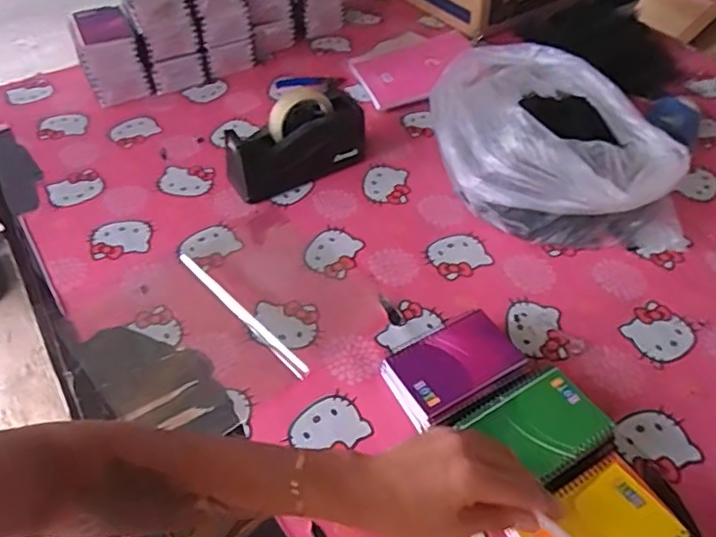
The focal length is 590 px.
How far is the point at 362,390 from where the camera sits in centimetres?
66.1

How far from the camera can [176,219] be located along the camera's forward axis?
2.834 ft

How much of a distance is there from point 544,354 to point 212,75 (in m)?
0.81

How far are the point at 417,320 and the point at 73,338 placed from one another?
0.42 m

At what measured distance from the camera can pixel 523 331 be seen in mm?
712

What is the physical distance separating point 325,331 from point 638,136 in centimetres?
52.1

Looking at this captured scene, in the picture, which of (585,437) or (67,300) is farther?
(67,300)

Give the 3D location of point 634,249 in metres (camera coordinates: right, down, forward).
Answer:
(0.378, -0.026, 0.801)

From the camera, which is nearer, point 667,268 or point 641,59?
point 667,268

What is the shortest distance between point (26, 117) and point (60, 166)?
21.6 centimetres

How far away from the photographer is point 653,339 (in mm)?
702

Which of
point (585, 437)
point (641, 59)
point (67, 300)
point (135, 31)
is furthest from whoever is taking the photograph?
point (641, 59)

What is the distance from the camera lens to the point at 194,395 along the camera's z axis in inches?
25.93

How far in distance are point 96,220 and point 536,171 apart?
0.62m

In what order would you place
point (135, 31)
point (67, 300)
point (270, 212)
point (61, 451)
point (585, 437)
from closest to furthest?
point (61, 451) < point (585, 437) < point (67, 300) < point (270, 212) < point (135, 31)

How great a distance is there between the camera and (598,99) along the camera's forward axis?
0.88 meters

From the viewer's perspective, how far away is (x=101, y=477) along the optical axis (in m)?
0.39

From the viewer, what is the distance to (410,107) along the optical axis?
3.443 ft

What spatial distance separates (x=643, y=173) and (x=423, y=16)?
714 millimetres

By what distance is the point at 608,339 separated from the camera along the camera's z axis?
702 millimetres

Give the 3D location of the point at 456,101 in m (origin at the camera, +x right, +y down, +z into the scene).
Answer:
(0.151, -0.255, 0.896)

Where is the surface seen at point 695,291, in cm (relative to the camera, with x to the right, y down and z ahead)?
(43.5, 2.9, 75.5)
